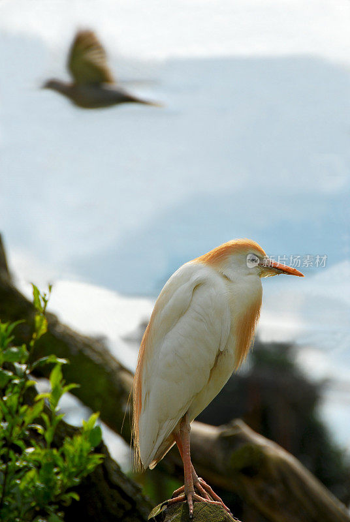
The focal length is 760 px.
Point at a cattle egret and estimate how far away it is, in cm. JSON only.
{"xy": [195, 350], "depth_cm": 107.0}
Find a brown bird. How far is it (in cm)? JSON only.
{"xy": [91, 77], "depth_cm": 190.2}
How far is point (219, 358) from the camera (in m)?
1.10
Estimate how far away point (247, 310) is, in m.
1.09
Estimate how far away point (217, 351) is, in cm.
107.9
